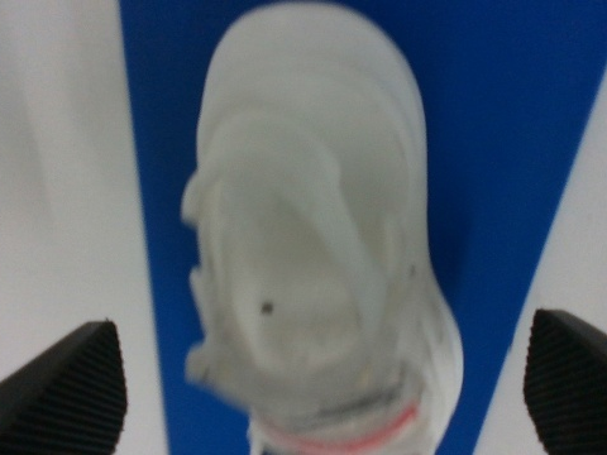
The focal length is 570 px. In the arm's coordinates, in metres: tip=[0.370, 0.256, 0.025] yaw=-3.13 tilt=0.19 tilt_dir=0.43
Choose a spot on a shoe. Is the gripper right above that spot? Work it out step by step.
Shoe: pixel (318, 240)
Spot straight below the gripper: (338, 349)
Error right in the image ≈ -0.006 m
Error up in the image ≈ 0.024 m
Image right, in the arm's axes = (cos(yaw), sin(yaw)) = (cos(-3.13), sin(-3.13)) = (-1.000, -0.012)
Image up, in the arm's axes = (-sin(yaw), cos(yaw)) = (0.012, -1.000)
Move = error right * image right + error up * image up = -0.006 * (-1.000, -0.012) + 0.024 * (0.012, -1.000) = (0.006, -0.024) m
New position = tip + move = (0.370, 0.256) + (0.006, -0.024) = (0.376, 0.232) m
Distance to move = sqrt(0.006^2 + (-0.024)^2) = 0.025 m
Lined up (within 0.02 m)? 0.025 >= 0.02, so no
